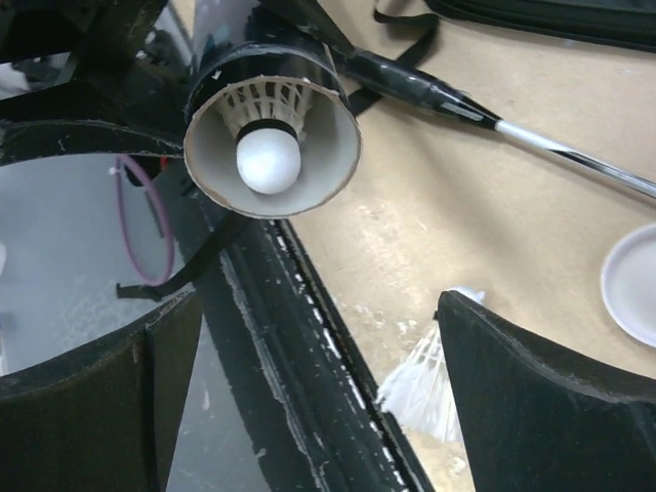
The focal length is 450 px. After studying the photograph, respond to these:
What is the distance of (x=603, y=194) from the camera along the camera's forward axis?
0.833 ft

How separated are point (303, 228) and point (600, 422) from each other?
315 millimetres

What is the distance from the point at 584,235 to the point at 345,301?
16.6 centimetres

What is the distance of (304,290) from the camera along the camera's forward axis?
1.178 feet

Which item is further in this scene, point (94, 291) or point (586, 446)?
point (94, 291)

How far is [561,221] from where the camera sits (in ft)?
0.866

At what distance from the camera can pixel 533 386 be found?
0.083 m

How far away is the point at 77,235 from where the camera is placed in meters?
0.560

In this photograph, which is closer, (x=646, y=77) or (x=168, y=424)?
(x=168, y=424)

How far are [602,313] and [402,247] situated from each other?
0.129 metres

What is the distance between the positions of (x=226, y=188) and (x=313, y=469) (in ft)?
0.796

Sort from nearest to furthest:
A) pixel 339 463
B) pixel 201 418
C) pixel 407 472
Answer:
1. pixel 407 472
2. pixel 339 463
3. pixel 201 418

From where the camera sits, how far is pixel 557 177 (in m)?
0.268

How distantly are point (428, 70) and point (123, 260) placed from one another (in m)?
0.376

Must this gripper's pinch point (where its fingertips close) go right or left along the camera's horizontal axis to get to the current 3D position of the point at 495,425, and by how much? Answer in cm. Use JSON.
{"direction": "right", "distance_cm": 4.1}

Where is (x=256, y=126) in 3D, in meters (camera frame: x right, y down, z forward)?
(-0.028, -0.046, 0.174)

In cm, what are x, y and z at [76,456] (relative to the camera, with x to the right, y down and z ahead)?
(-4.3, 3.6, 7.4)

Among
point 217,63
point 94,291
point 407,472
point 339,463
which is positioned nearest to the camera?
point 217,63

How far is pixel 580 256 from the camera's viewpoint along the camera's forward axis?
256 millimetres

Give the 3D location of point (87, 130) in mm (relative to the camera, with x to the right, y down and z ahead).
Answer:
(-90, -43, 165)

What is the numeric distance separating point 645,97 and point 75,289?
1.939 feet

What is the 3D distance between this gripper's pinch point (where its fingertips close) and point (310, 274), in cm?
21.1

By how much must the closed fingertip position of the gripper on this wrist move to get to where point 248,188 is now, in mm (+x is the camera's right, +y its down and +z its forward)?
(-30, -42, 38)

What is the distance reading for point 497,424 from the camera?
99 millimetres

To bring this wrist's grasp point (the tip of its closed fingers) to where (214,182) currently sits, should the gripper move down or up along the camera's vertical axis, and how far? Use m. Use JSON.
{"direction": "up", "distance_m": 0.043}

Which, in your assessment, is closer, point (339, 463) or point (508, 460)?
point (508, 460)

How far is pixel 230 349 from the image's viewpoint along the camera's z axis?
0.389 m
